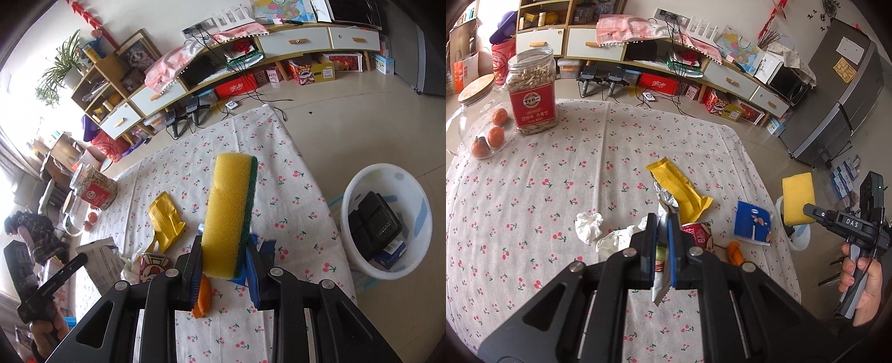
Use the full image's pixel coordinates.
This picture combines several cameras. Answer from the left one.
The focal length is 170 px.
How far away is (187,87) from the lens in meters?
0.942

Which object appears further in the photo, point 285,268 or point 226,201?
point 285,268

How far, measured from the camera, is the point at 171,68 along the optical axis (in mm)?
791

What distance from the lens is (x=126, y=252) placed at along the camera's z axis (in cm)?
33.0

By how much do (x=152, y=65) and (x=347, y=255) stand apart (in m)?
1.377

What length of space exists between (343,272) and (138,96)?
131.5 centimetres

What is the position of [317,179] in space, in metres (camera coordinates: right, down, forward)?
(0.337, -0.064, 0.560)

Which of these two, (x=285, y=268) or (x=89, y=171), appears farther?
(x=89, y=171)

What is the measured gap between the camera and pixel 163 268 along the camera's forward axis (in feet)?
0.791

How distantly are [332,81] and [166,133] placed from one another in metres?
1.244

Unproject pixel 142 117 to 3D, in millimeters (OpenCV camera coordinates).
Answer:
(-611, -589, 1082)

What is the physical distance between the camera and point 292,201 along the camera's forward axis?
24.0 cm

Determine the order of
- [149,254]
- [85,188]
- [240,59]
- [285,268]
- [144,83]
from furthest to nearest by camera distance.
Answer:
1. [144,83]
2. [240,59]
3. [85,188]
4. [149,254]
5. [285,268]

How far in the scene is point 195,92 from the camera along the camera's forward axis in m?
1.016

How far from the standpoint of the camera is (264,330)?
165 mm

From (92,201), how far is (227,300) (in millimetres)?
482

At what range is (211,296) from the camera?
21.7cm
